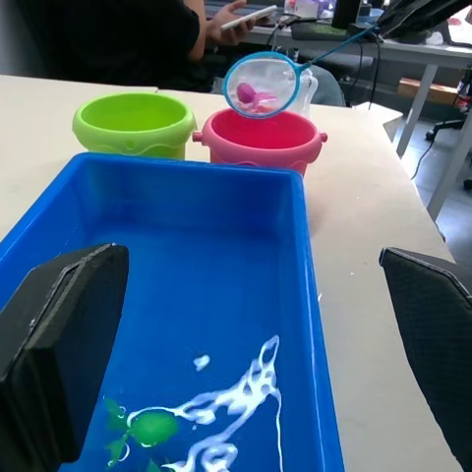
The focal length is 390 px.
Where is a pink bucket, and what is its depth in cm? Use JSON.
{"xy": [283, 140], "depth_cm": 42.1}
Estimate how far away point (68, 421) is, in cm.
6.3
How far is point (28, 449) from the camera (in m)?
0.060
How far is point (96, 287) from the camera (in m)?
0.074
